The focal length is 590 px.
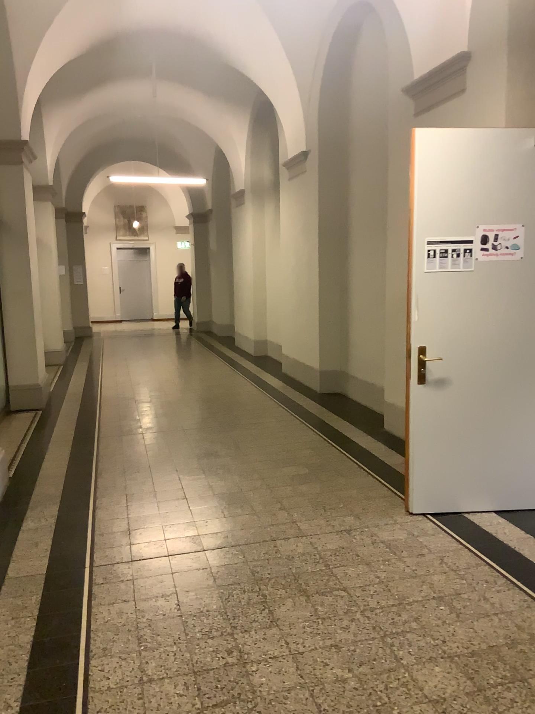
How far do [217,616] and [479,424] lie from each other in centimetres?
201

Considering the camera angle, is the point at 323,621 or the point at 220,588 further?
the point at 220,588

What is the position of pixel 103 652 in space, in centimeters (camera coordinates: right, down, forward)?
(-67, 125, 245)

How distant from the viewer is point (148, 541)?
3428 millimetres

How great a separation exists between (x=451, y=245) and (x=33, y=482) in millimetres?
3367

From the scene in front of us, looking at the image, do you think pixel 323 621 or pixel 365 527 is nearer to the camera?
pixel 323 621

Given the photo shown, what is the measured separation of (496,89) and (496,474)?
250 cm

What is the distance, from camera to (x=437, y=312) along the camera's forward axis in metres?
3.61

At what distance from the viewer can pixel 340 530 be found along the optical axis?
3.55 m

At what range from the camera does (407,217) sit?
3.58m

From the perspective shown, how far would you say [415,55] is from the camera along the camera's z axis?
4.89m

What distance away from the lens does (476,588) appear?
287 cm

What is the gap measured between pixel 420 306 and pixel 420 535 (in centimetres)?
135

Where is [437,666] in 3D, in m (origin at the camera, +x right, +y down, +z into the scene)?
(0.67, 1.25, 2.33)

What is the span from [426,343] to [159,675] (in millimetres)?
2325

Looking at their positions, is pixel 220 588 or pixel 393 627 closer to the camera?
pixel 393 627

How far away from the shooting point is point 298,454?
4996mm

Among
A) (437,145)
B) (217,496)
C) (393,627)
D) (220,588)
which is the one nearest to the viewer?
(393,627)

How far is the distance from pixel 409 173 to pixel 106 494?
2927mm

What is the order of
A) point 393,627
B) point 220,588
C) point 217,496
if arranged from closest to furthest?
point 393,627
point 220,588
point 217,496

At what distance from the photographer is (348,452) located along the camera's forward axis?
498 centimetres

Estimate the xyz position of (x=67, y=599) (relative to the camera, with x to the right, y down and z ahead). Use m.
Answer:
(-0.95, 1.20, 2.83)

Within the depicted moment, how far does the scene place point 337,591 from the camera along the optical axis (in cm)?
287
